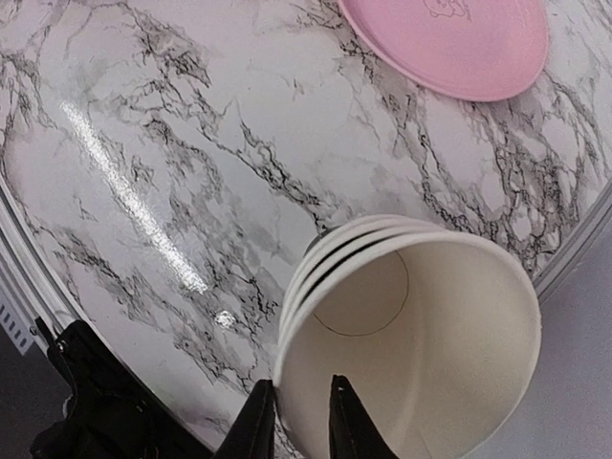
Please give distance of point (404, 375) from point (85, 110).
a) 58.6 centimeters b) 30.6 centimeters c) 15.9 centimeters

b

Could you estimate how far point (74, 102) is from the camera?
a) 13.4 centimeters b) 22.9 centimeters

b

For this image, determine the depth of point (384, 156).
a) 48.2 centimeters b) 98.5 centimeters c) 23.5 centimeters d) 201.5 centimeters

c

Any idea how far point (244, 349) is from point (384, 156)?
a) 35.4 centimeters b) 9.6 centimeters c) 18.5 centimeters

c

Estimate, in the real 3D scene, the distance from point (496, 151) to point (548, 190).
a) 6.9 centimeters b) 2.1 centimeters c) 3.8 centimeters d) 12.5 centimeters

a

